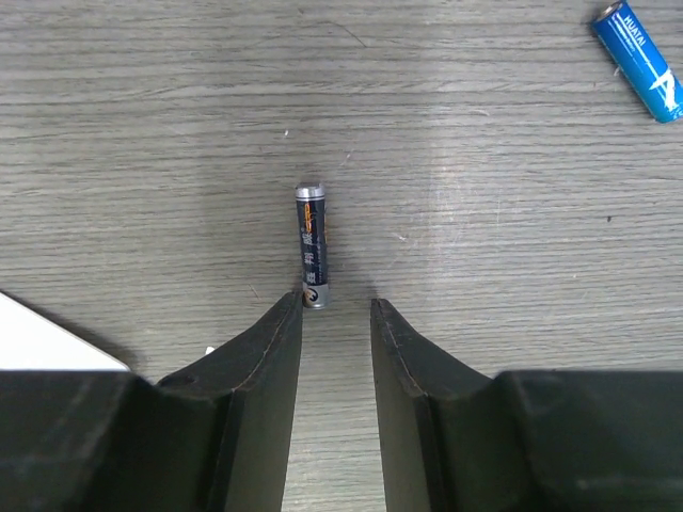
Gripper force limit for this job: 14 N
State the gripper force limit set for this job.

14 N

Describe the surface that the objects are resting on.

They are on a grey surface with a wood-grain pattern.

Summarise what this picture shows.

A black two-fingered gripper is over a grey wood-grain surface with a dark battery near its fingertips, a blue battery at the upper right and part of a white object at the left edge.

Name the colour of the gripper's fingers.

Black

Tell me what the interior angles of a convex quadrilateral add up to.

The interior angles of a convex quadrilateral add up to 360 degrees.

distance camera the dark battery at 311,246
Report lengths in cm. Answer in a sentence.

The range from the camera to the dark battery at 311,246 is 13.8 centimetres.

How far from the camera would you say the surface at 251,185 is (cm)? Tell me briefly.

The scene depth at the surface at 251,185 is 13.8 centimetres.

